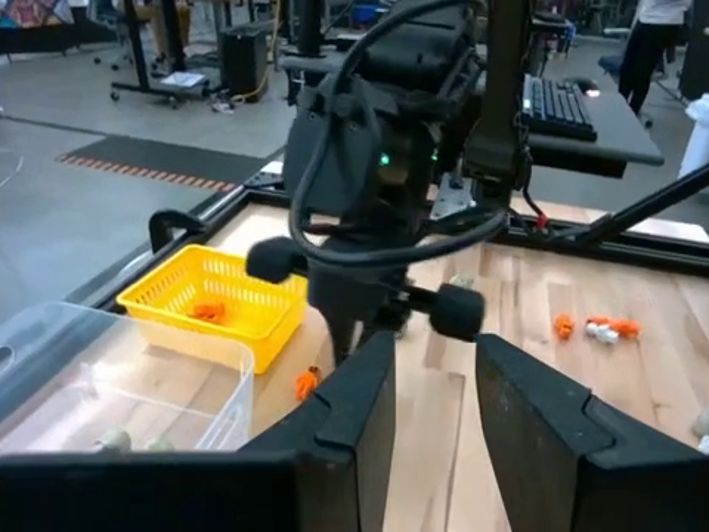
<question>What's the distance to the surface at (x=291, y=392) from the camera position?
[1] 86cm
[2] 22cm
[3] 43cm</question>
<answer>[3] 43cm</answer>
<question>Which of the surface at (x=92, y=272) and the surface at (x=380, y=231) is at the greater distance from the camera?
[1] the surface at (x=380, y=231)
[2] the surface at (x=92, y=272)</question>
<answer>[2] the surface at (x=92, y=272)</answer>
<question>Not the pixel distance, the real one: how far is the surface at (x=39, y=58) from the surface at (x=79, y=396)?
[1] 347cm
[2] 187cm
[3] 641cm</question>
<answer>[3] 641cm</answer>
